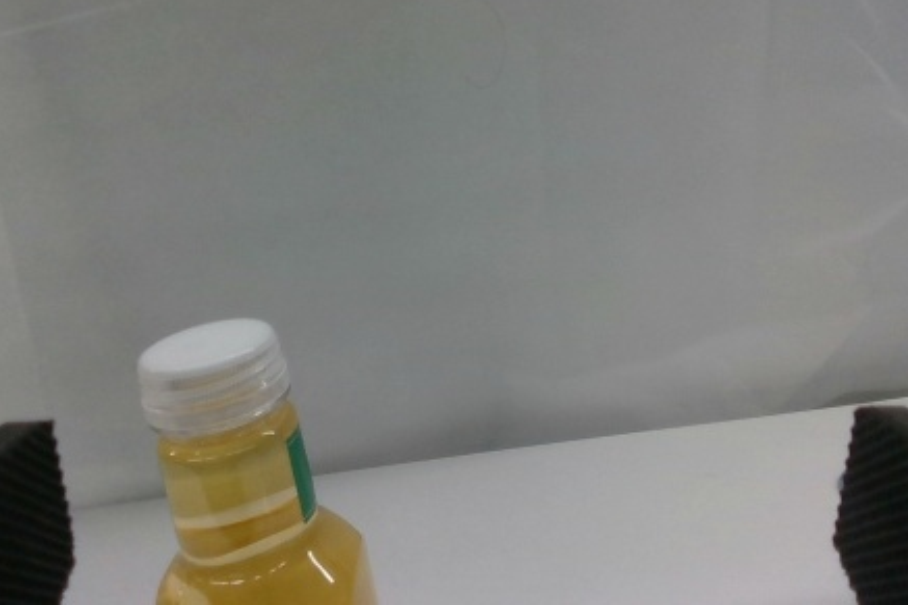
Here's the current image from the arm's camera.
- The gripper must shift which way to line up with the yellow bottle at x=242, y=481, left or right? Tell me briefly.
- Compared with the jaws, the yellow bottle at x=242, y=481 is off to the left.
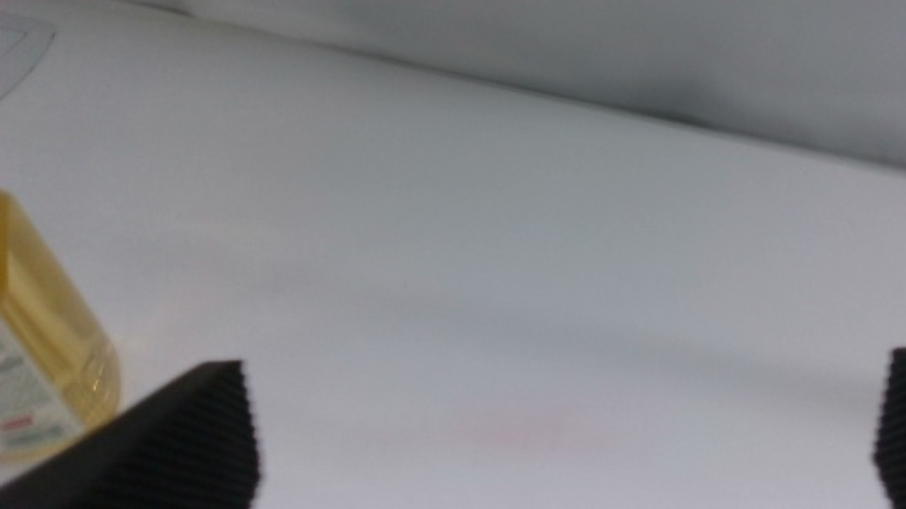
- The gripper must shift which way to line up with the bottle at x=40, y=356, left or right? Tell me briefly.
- Compared with the jaws, the bottle at x=40, y=356 is off to the left.
